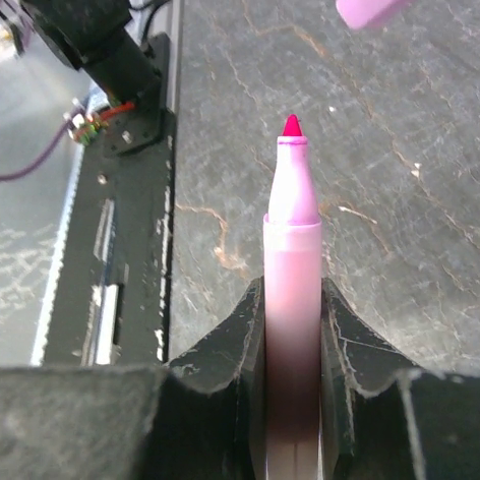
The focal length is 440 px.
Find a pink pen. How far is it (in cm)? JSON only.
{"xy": [291, 220], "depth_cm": 10.0}
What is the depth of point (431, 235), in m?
0.298
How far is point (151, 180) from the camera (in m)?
0.429
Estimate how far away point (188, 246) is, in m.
0.371
